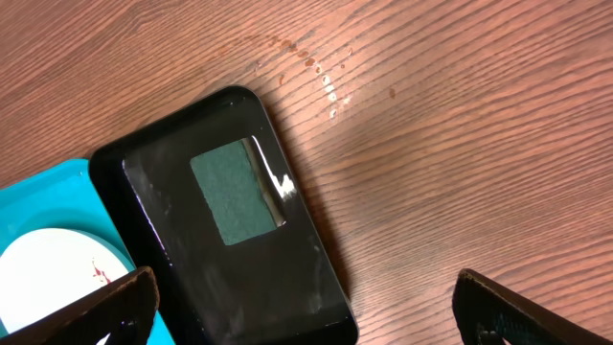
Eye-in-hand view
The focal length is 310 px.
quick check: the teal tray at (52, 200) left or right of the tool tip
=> left
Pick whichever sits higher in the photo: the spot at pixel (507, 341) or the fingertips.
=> the fingertips
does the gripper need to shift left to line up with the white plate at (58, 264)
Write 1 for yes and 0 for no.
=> 1
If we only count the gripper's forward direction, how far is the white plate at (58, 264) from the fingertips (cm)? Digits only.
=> 21.1
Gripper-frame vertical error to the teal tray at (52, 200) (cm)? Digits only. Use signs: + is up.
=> -10.6
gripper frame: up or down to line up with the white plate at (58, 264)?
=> down
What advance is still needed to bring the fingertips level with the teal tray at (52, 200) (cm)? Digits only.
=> 23.3
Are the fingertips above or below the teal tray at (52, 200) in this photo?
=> below
